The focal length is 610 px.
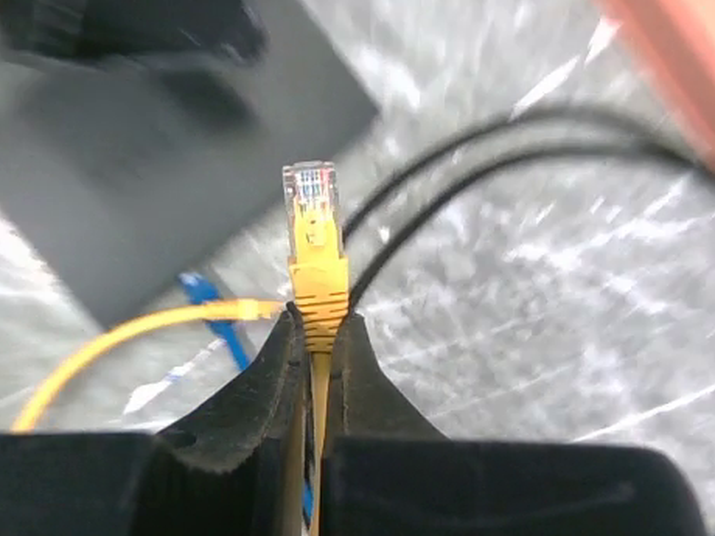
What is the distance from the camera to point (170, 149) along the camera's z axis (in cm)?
26.1

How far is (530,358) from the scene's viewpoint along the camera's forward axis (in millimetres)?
335

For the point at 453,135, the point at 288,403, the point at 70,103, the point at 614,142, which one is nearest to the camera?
the point at 288,403

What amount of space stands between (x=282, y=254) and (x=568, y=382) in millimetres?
173

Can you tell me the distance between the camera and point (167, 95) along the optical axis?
0.847ft

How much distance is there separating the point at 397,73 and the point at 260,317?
0.458 ft

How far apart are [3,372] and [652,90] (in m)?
0.362

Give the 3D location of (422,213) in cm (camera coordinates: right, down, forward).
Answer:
(3.3, -2.8, 31.2)

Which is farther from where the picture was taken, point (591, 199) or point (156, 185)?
point (591, 199)

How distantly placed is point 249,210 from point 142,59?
107mm

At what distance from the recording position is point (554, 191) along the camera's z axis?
0.330 metres

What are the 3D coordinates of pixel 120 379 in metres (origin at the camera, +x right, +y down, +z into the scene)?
(-0.112, 0.053, 0.289)

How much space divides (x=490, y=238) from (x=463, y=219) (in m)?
0.018

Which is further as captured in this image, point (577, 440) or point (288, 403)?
point (577, 440)

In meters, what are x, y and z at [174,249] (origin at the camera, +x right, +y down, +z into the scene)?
(-0.079, -0.008, 0.265)

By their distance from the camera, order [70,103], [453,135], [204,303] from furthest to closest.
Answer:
[453,135] > [204,303] > [70,103]

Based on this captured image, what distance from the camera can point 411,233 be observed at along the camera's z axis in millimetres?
312

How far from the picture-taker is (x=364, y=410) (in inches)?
3.41

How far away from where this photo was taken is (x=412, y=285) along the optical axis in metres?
0.317

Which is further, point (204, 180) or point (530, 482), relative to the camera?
point (204, 180)

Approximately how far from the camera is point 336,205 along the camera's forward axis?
0.429ft

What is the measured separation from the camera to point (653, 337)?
35.1cm

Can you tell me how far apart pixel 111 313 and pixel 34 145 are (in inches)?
3.02
